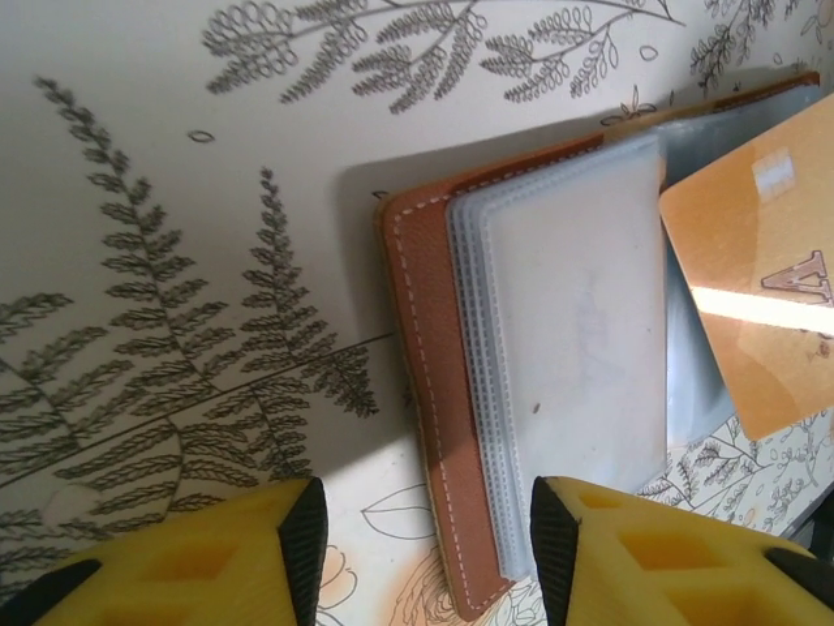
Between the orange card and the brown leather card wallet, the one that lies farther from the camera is the orange card.
